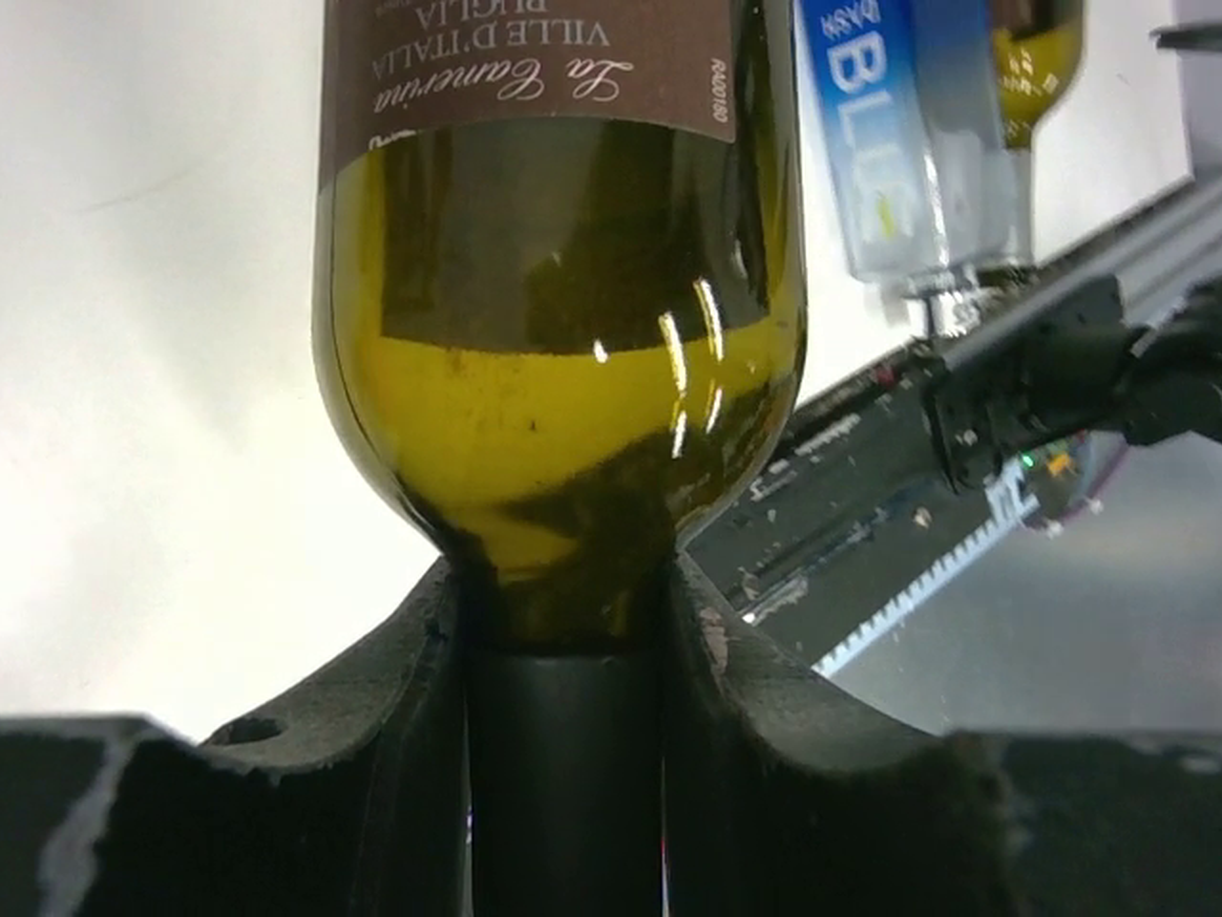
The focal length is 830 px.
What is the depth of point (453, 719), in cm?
10.7
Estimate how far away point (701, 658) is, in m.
0.10
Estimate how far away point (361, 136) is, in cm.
10.7
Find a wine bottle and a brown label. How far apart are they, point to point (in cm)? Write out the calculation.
Wine bottle: pixel (562, 300), depth ≈ 10.0 cm
Brown label: pixel (438, 62), depth ≈ 10.0 cm
Gap across the image ≈ 3.3 cm
Depth gap = 10.0 - 10.0 = 0.0 cm
Straight-line distance = √(gap across the image² + depth gap²) = √(3.3² + 0.0²) = 3.3 cm
